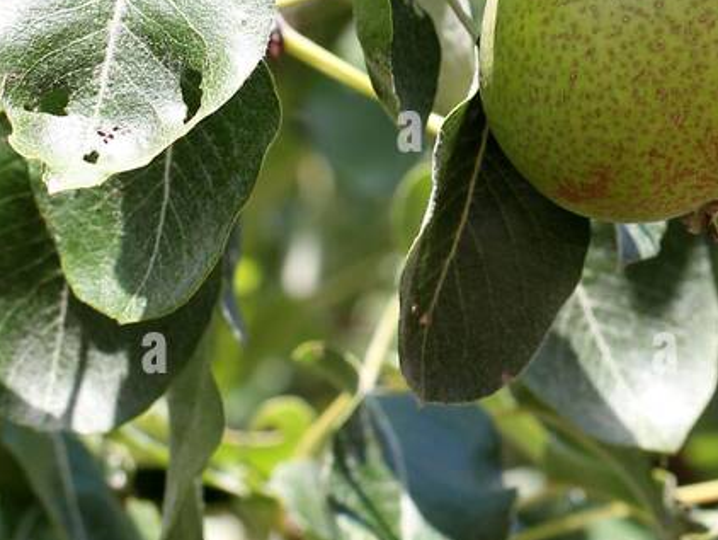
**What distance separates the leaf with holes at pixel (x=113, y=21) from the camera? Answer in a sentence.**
The leaf with holes at pixel (x=113, y=21) lies at roughly 62 cm from the camera.

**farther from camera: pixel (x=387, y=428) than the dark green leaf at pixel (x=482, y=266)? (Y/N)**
Y.

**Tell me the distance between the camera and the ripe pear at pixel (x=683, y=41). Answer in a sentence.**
The distance from the camera to the ripe pear at pixel (x=683, y=41) is 62 cm.

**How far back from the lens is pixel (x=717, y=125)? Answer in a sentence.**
Pixel (x=717, y=125) is at a depth of 62 cm.

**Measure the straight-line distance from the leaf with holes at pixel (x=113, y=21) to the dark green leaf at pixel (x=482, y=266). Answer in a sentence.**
The vector from the leaf with holes at pixel (x=113, y=21) to the dark green leaf at pixel (x=482, y=266) has a length of 8 cm.

